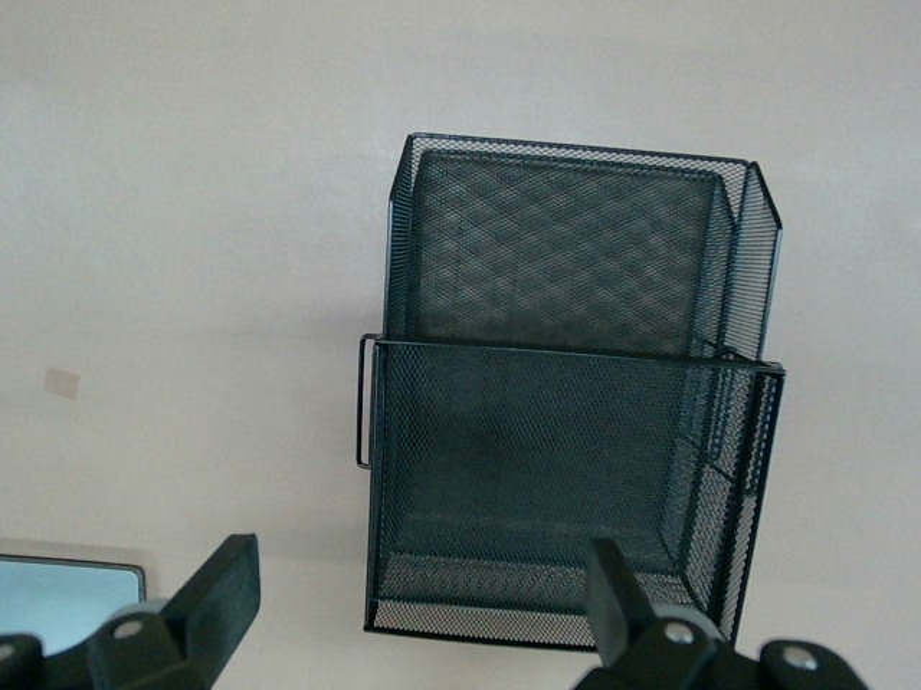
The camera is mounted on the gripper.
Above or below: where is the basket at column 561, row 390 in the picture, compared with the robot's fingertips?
Above

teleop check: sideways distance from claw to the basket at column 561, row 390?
Right: 9.9 cm

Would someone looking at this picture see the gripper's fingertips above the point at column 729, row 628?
Yes

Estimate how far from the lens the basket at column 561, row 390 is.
Roughly 48.4 cm

